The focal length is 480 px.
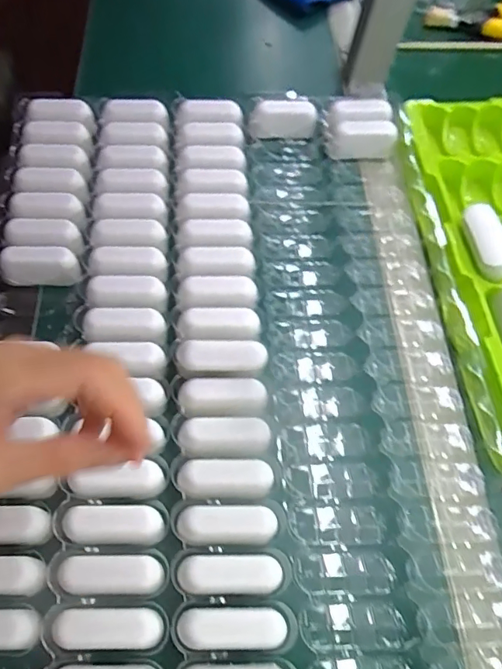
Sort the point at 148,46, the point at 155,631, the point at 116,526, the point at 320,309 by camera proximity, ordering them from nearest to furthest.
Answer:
the point at 155,631 < the point at 116,526 < the point at 320,309 < the point at 148,46

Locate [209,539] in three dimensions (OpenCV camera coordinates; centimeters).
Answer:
(-2.7, 13.1, 28.3)

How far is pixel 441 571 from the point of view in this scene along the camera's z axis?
31.3 cm

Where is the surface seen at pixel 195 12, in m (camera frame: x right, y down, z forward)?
(-0.091, -0.462, 0.776)

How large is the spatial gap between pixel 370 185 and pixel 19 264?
33.4cm

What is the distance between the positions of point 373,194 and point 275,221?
0.10 m

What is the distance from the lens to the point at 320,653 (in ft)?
0.91

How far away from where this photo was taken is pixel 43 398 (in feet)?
0.64

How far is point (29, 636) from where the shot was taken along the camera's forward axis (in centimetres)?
23.9

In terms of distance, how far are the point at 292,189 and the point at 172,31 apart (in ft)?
1.60

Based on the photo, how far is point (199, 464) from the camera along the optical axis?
308 millimetres

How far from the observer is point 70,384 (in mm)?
197

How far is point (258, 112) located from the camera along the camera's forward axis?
51.3cm

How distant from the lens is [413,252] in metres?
0.46

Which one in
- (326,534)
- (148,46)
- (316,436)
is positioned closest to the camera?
(326,534)

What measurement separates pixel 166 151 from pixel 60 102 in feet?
0.39

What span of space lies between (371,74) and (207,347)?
0.41 m

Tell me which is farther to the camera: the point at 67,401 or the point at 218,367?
the point at 218,367

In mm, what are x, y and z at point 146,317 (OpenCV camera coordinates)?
(-83, -10, 365)

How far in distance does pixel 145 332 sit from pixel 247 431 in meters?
0.11

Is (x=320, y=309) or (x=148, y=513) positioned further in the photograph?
(x=320, y=309)

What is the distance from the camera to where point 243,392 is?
13.54 inches
